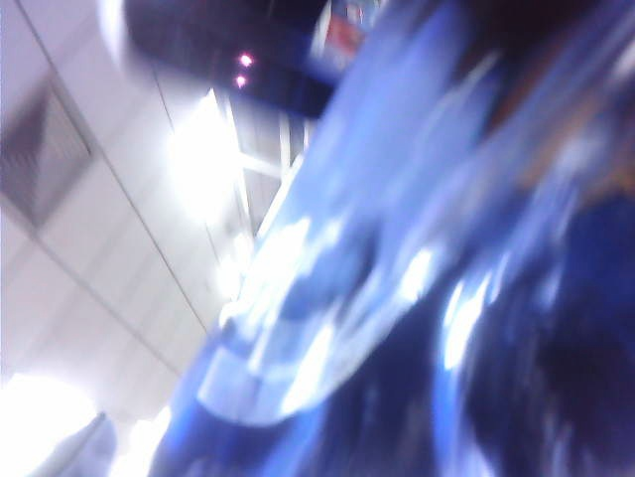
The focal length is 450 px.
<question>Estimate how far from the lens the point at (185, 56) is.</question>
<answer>13.2 cm.</answer>
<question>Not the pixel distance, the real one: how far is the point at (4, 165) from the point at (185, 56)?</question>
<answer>157.7 cm.</answer>
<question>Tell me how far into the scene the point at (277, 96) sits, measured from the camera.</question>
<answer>14.4 cm.</answer>
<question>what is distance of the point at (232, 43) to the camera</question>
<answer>13.3 cm.</answer>
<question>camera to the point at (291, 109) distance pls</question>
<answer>14.6 cm.</answer>
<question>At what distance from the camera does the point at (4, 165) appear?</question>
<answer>138.3 cm.</answer>
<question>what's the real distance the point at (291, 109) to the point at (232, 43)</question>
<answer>2.6 cm.</answer>
